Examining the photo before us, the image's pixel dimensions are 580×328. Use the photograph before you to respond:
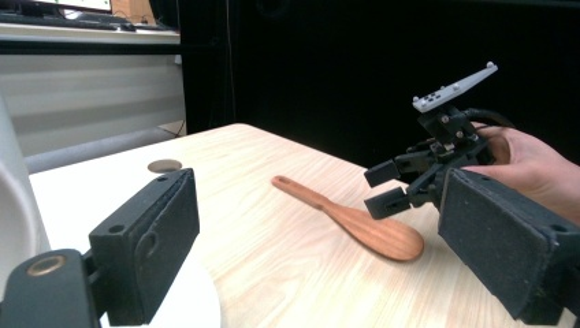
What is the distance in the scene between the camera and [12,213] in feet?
0.28

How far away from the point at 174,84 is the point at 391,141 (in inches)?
48.49

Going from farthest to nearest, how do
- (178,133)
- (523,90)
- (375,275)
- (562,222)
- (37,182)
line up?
(178,133)
(523,90)
(37,182)
(375,275)
(562,222)

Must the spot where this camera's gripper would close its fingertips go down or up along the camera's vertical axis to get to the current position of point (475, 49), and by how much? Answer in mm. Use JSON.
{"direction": "up", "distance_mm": 375}

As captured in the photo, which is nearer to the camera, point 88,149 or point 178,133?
point 88,149

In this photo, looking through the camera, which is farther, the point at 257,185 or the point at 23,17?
the point at 23,17

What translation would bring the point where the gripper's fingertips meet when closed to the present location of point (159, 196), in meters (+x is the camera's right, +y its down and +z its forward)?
(-0.044, 0.001, -0.035)

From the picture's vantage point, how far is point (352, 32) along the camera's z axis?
1.15m

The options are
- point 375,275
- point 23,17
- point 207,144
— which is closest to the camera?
point 375,275

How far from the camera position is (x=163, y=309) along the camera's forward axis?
0.744 ft

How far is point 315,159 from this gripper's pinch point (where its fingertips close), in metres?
0.43

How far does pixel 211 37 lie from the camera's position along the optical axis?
4.300ft

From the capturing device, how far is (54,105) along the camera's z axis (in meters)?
1.22

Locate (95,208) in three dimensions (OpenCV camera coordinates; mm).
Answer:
(-227, 51, 342)

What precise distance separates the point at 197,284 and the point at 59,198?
227mm

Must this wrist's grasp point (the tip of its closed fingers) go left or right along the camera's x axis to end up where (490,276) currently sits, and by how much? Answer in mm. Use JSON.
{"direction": "right", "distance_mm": 41}

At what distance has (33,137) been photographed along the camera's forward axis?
1.20 meters

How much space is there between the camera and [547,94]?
88.0 cm

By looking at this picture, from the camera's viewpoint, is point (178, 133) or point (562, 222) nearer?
point (562, 222)

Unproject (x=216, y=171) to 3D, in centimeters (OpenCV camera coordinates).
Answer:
(-11.4, 1.1, 45.9)

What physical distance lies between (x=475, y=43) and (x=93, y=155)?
171.2cm

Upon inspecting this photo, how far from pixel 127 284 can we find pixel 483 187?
0.09 metres

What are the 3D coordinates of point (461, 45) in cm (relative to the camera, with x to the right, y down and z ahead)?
(55.9, -38.8, 96.2)

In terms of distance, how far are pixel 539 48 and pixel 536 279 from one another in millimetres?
1105

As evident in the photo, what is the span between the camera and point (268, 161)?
51.1cm

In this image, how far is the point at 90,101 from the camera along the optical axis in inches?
52.87

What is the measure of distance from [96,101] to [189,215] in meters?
1.57
